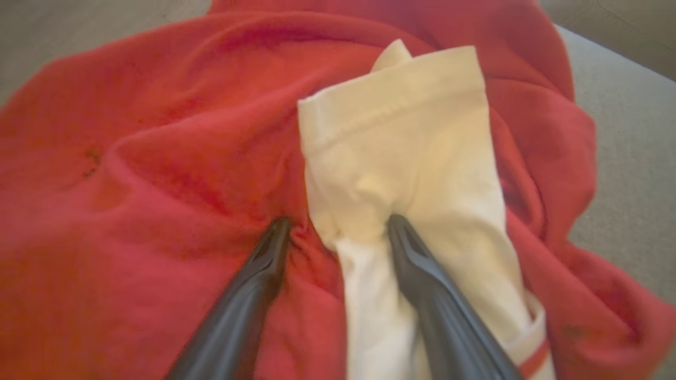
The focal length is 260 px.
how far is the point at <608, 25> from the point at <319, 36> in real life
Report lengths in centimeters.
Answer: Measured point to point, the point at <319, 36> and the point at <608, 25> are 40.8 centimeters apart.
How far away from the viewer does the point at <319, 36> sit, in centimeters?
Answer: The distance between the lens and the point at <319, 36> is 13.0 centimeters.
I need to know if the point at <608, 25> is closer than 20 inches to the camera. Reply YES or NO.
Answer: YES
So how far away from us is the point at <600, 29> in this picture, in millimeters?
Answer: The point at <600, 29> is at a depth of 302 millimeters.
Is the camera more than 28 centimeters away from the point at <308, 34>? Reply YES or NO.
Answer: NO
